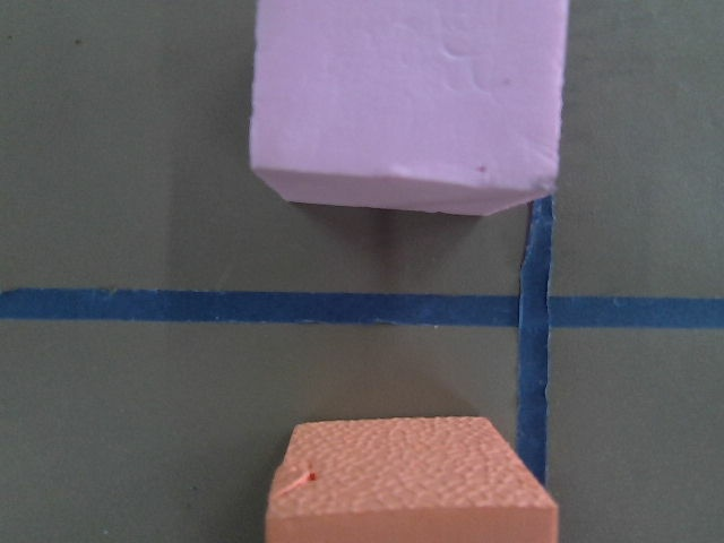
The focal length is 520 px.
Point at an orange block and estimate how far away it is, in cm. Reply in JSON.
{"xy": [386, 480], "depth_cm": 11.9}
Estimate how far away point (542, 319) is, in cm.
16.6
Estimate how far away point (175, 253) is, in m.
0.162
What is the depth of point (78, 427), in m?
0.163
